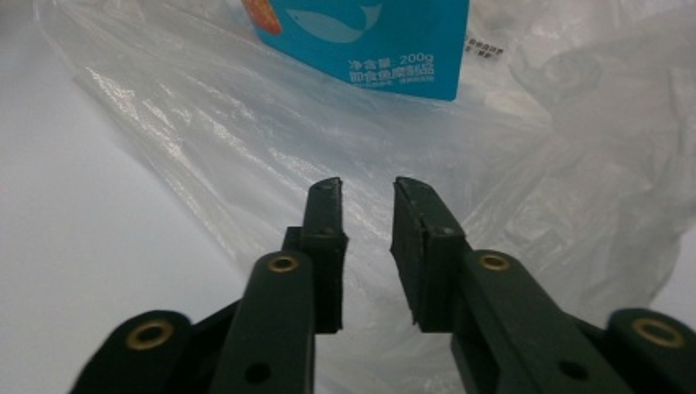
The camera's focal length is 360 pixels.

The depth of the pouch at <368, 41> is 14.6 cm.
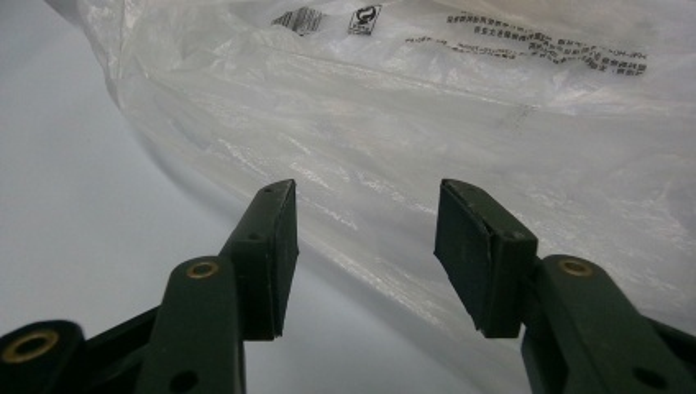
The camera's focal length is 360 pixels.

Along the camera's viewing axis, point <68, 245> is 19.5 cm out.
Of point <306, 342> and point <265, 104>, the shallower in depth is point <306, 342>.
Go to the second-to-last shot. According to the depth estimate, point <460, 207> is 15.2 cm from the camera.
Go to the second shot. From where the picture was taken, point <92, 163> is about 22.0 cm away.
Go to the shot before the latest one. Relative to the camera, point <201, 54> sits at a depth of 21.8 cm.
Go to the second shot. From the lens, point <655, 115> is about 14.4 cm away.
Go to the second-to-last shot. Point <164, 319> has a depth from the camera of 5.8 cm.
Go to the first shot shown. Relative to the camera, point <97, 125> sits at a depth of 21.4 cm.
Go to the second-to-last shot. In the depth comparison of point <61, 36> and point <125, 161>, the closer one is point <125, 161>.
